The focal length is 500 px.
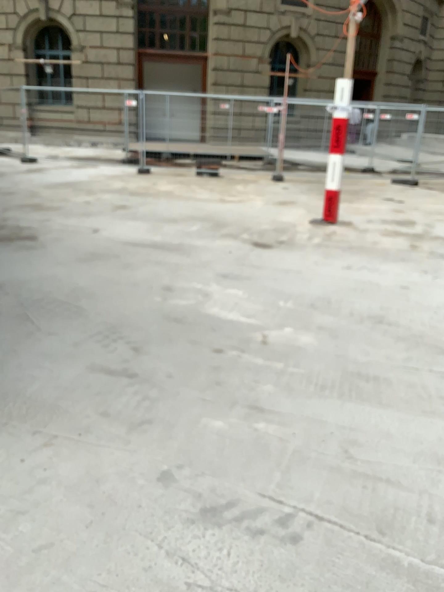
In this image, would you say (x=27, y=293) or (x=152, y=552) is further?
(x=27, y=293)

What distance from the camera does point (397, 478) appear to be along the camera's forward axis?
2127 mm

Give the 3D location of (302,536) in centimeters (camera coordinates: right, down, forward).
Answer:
(29, 88, 180)

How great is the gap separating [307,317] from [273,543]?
2286mm

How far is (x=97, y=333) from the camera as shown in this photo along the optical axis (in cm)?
338

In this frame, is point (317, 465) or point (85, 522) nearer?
point (85, 522)

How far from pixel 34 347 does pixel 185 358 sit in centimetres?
94

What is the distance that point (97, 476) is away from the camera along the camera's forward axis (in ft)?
6.66

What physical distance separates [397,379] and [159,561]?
6.16ft

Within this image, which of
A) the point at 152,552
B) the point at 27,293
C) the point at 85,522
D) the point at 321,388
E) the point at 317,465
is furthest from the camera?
the point at 27,293

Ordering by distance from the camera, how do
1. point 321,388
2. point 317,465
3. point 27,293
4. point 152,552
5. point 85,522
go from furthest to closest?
1. point 27,293
2. point 321,388
3. point 317,465
4. point 85,522
5. point 152,552

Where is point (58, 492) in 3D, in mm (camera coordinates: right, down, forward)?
(-642, 771, 1934)

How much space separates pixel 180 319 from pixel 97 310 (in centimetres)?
64

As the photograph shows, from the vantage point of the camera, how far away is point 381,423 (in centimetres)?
253

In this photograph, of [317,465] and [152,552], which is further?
[317,465]

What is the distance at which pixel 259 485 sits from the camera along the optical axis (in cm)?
204

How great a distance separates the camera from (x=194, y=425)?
7.97 feet

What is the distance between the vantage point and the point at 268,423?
8.13ft

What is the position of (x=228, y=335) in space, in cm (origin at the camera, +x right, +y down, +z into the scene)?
(4, 29, 348)

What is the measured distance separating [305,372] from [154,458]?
3.89ft

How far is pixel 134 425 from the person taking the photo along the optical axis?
239cm

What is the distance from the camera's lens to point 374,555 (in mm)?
1743

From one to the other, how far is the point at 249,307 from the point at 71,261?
196 cm
